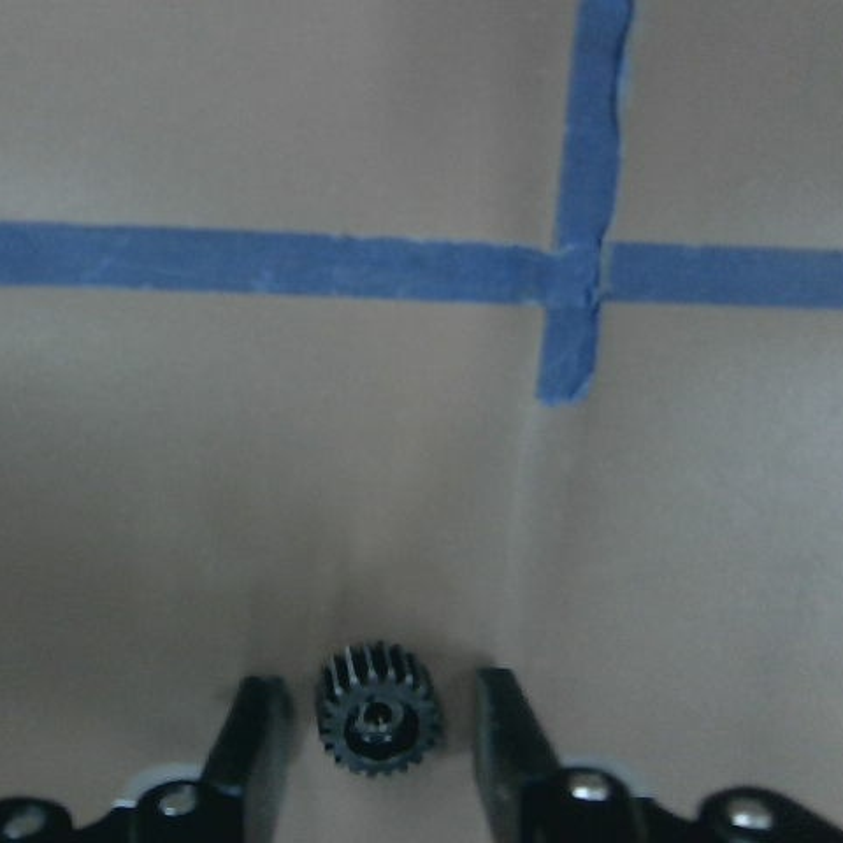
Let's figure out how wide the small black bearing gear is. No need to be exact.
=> I'd estimate 2 cm.
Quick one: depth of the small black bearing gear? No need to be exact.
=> Close to 15 cm.
